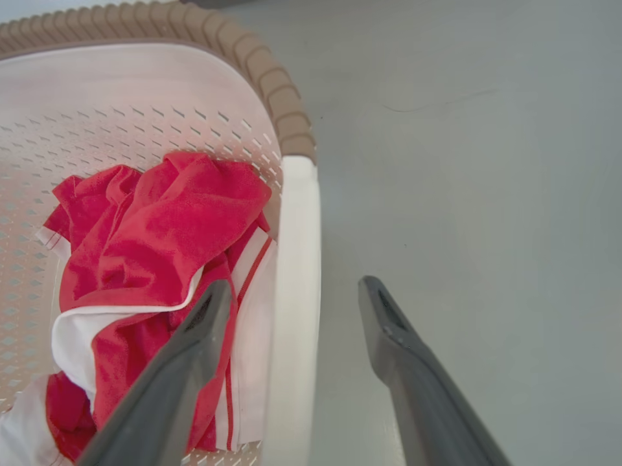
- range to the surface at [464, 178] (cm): 21
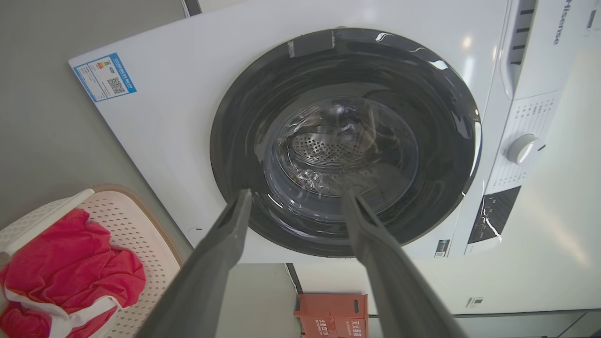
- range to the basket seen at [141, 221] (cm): 42
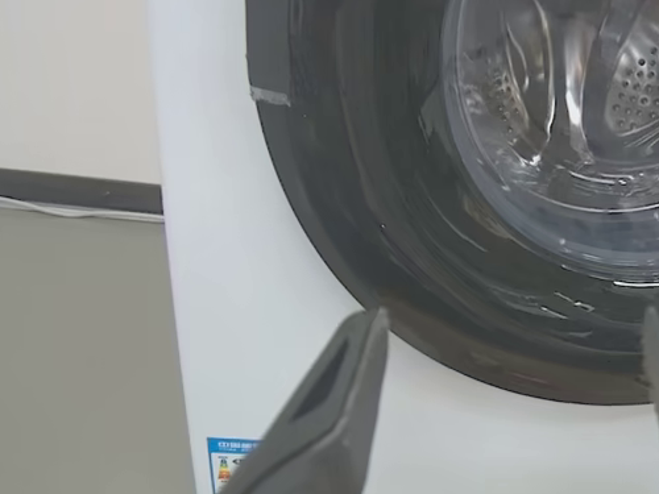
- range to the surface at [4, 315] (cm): 93
